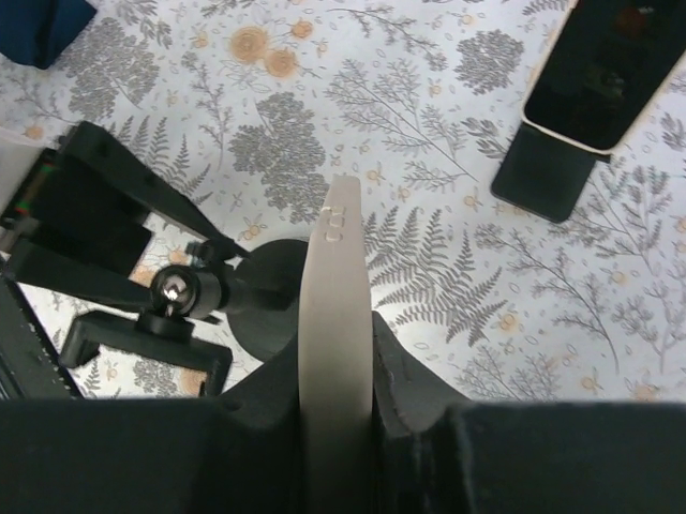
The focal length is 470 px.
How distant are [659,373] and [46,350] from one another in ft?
1.82

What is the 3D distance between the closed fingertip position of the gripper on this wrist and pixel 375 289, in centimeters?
26.1

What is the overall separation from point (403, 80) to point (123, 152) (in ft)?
0.86

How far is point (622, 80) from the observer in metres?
0.29

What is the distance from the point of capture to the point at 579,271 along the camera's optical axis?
0.38 metres

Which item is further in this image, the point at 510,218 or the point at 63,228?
the point at 510,218

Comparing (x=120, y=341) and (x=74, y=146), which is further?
(x=74, y=146)

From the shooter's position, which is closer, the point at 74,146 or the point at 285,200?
the point at 74,146

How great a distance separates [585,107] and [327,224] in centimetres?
27.4

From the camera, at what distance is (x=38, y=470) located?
3.2 cm

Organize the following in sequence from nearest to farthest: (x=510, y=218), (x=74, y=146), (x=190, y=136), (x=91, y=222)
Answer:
(x=74, y=146) → (x=91, y=222) → (x=510, y=218) → (x=190, y=136)

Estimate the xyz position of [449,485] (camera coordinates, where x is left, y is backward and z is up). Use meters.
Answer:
(-0.009, -0.037, -0.019)

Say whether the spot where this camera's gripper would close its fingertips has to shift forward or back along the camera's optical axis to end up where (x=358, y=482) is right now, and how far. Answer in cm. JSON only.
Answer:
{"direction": "back", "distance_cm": 7.1}

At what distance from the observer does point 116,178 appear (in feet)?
0.88

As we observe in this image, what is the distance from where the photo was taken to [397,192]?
416 mm

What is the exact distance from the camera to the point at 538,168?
390mm

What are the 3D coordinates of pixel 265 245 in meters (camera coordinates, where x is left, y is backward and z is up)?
(0.070, -0.418, 0.010)

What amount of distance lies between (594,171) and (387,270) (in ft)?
0.64

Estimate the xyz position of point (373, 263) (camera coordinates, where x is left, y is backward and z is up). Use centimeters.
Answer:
(-2.7, -41.1, -0.6)

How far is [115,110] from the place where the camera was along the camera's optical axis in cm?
47.9

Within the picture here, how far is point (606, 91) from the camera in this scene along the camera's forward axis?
0.978 feet

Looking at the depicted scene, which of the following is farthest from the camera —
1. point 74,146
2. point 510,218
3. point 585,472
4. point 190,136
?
point 190,136

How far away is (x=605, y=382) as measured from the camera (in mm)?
366

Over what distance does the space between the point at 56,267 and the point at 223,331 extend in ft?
0.63

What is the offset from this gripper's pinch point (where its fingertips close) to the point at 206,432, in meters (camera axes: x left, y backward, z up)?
(0.012, 0.113, 0.006)

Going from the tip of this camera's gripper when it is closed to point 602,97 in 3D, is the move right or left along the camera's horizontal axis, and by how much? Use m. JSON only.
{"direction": "right", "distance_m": 0.170}

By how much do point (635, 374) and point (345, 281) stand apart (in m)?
0.37
